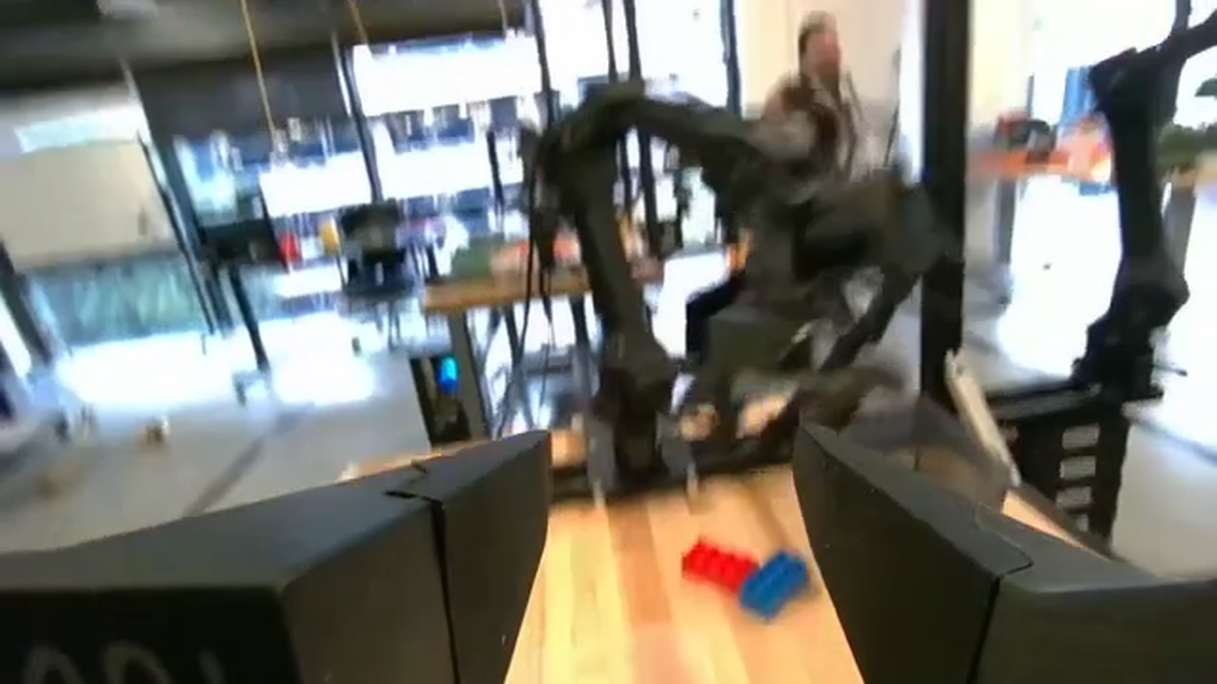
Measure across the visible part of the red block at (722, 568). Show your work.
Actual size: about 6.4 cm
Opposite edges: (684, 554), (747, 577)
Size in pixels = sqrt((747 - 684)^2 + (577 - 554)^2) = 67 px
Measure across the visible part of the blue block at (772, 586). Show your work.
Actual size: about 6.7 cm
Opposite edges: (746, 609), (802, 560)
Size in pixels = sqrt((802 - 746)^2 + (609 - 560)^2) = 74 px
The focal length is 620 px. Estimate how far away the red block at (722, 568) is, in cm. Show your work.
Distance from the camera = focal length * actual size / size in pixels = 620 * 6.4 / 67 = 59.2 cm
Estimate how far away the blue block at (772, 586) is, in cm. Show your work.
Distance from the camera = focal length * actual size / size in pixels = 620 * 6.7 / 74 = 56.1 cm
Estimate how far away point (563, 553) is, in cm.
62.8
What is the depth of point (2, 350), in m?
3.785
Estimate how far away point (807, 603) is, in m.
0.519
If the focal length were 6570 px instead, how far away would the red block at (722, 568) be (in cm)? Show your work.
Distance from the camera = focal length * actual size / size in pixels = 6570 * 6.4 / 67 = 627.6 cm
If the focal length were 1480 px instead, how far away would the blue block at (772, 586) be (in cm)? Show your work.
Distance from the camera = focal length * actual size / size in pixels = 1480 * 6.7 / 74 = 134.0 cm
